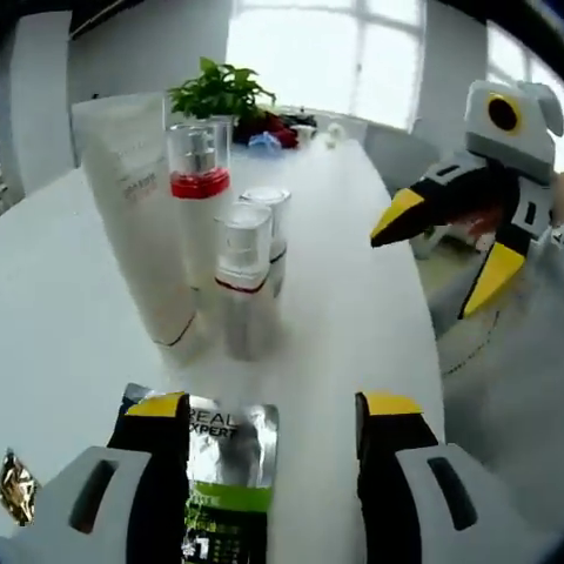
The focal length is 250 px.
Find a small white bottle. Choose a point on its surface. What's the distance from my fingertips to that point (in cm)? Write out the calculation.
Where the fingertips would meet: at (260, 385), depth: about 12.4 cm
Small white bottle: at (247, 308), depth: about 15.2 cm
Forward = object depth - fingertip depth = 15.2 - 12.4 = 2.8 cm
Right of the fingertips: about -0.8 cm
Down from the fingertips: about -3.9 cm
Straight-line distance = sqrt(forward^2 + right^2 + down^2) = sqrt(2.8^2 + (-0.8)^2 + (-3.9)^2) = 4.9 cm
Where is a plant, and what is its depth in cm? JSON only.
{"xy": [226, 91], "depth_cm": 68.1}
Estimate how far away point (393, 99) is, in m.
1.404
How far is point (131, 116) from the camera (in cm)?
7.9
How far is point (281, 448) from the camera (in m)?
0.147
